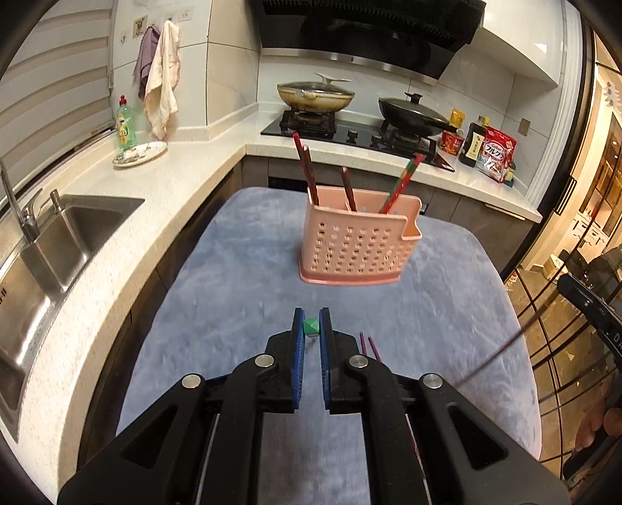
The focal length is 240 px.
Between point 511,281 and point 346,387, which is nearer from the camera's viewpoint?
point 346,387

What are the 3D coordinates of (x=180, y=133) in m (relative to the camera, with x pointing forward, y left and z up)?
(0.666, 0.453, 0.411)

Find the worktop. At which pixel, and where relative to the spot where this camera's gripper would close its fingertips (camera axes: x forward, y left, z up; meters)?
(233, 272), offset (0.254, 0.130, 0.001)

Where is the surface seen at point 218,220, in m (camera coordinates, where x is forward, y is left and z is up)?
(0.480, 0.198, 0.068)

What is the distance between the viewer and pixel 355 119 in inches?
43.30

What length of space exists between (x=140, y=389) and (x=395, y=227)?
419mm

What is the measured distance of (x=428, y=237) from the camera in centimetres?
53.8

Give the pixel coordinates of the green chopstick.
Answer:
(311,326)

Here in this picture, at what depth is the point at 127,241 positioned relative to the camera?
1.062 feet

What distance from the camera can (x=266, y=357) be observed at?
77mm

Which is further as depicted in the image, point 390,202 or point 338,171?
point 338,171

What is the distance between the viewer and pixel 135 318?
0.958 feet

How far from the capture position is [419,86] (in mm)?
936

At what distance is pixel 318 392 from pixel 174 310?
239mm

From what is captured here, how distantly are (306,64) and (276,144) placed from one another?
64.9 cm

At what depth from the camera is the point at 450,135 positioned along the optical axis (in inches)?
37.34

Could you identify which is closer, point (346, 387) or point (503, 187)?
point (346, 387)

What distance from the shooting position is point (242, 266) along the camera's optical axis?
396 millimetres

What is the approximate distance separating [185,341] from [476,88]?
1615mm
